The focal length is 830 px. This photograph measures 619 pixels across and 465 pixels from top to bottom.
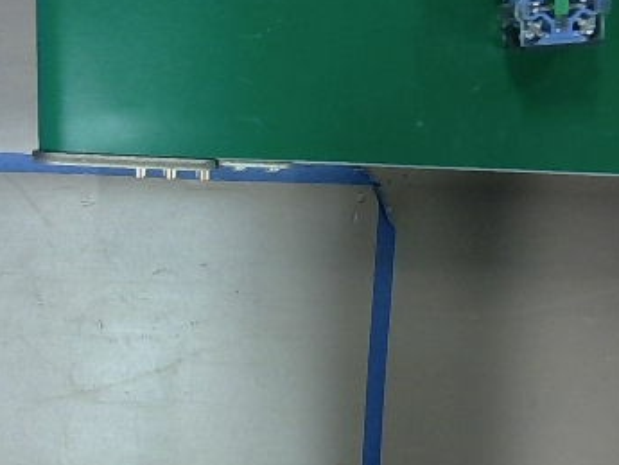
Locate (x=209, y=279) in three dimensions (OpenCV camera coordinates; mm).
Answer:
(-54, 25, 442)

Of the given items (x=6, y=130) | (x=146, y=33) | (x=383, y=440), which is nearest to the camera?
(x=146, y=33)

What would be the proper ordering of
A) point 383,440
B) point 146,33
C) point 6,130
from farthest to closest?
point 383,440
point 6,130
point 146,33

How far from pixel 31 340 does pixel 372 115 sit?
22.3cm

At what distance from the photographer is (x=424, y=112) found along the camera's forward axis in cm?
36.3

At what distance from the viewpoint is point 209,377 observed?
449 millimetres

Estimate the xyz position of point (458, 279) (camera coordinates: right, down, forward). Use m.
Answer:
(0.079, 0.025, 0.446)

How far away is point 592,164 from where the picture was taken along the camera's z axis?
0.367 metres

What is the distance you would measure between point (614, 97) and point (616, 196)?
0.092m

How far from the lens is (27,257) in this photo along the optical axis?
1.435 ft

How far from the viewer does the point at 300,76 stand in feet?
1.179

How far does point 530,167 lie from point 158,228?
0.191m

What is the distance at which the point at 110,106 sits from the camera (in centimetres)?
35.9

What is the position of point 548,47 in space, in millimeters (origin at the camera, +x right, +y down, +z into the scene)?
(101, -78, 361)

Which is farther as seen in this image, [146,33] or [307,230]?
[307,230]

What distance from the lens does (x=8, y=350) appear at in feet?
1.456

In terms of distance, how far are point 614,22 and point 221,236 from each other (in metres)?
0.212

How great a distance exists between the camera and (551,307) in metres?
0.450

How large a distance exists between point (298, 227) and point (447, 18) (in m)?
0.135

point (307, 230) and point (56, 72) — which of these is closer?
point (56, 72)

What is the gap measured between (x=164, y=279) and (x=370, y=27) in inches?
6.81

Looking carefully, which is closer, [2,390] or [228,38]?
[228,38]

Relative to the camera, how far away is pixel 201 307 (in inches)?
17.47
